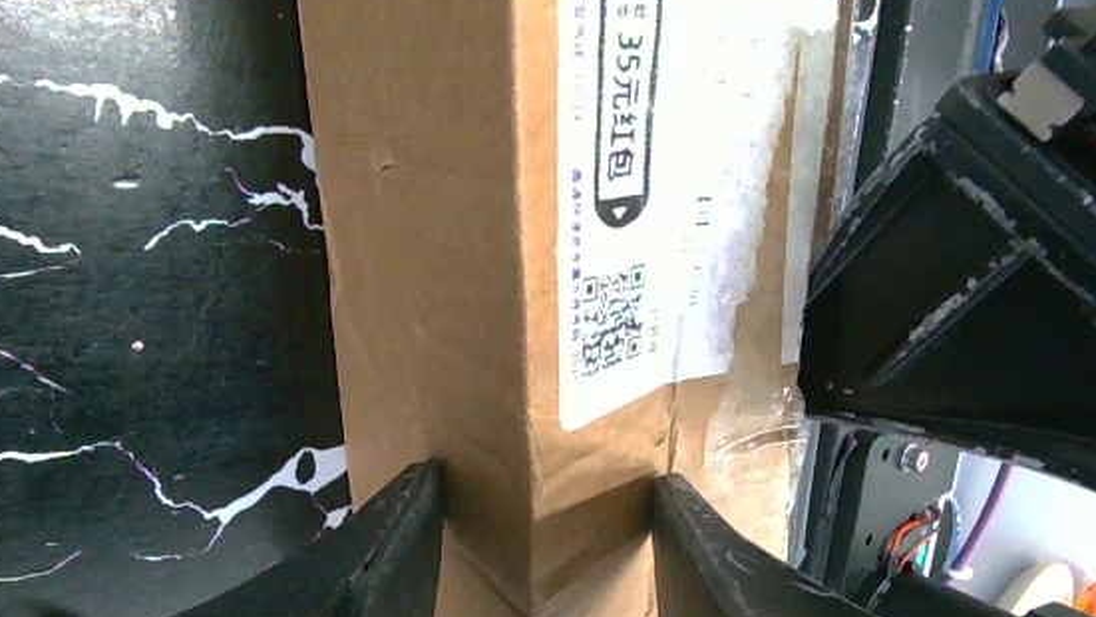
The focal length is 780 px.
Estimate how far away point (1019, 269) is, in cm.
12.5
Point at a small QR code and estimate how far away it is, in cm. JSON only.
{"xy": [609, 307], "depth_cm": 12.1}
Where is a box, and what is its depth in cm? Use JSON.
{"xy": [569, 215], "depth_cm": 11.0}
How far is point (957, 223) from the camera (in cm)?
13.0
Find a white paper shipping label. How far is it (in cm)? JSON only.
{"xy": [689, 6], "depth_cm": 11.4}
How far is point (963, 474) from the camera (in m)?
0.413
